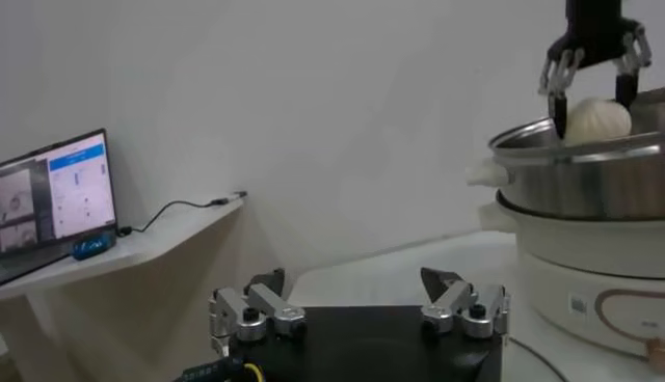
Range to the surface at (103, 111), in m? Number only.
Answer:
0.785
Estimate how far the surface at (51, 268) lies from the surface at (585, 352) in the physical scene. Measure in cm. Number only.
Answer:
76.0
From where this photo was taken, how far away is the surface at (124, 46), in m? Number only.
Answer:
0.745
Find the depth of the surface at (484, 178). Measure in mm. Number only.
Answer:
403
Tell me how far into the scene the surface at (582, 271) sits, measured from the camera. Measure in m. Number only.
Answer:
0.335
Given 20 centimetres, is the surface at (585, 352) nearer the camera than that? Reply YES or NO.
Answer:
NO.
